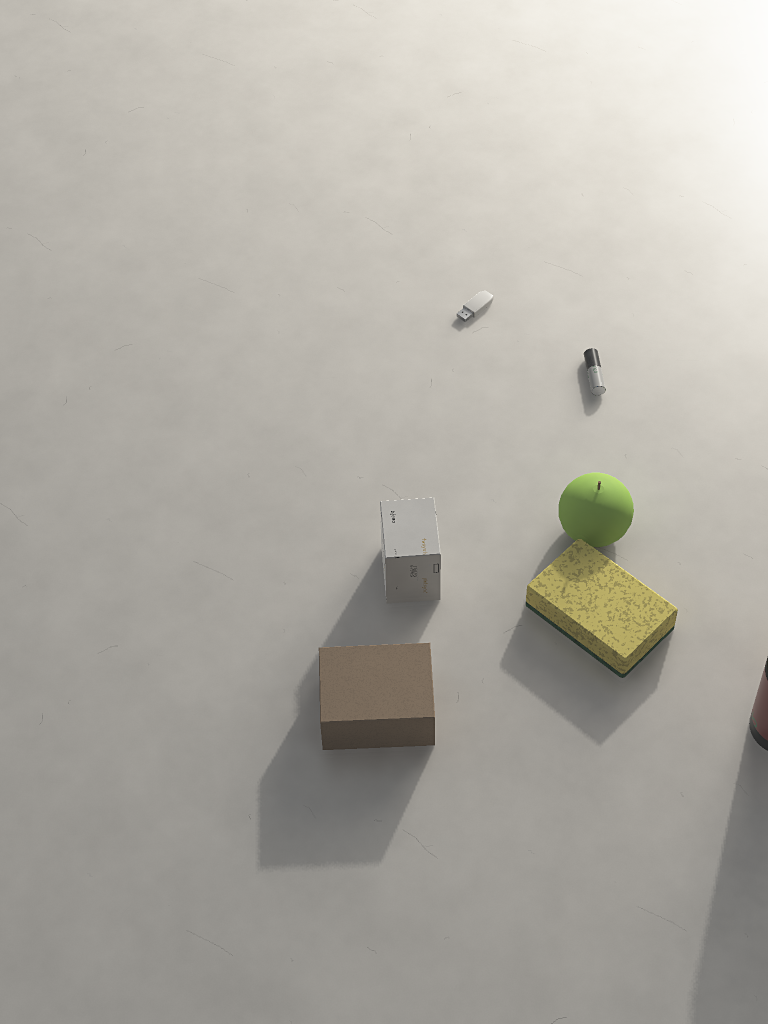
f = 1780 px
How far away does the sponge seen at (601, 607) sit from the point where this was shot?
Answer: 1.56 m
So which is further, the USB stick seen at (475, 305) or the box seen at (376, 696)?
Answer: the USB stick
Would you say the spot at (556, 583) sits under 0.77 m away from the camera?
Answer: no
Between the spot at (359, 673) and the box seen at (376, 696), what's the distance?
Answer: 0.03 m
Guess how far the spot at (421, 668) is from the lens.
Answer: 1.50 m
How far is the USB stick seen at (475, 305) to the sponge seen at (601, 607)?
Answer: 0.40 m
I'd like the distance from the camera to the spot at (606, 637).
Answer: 1.54 m
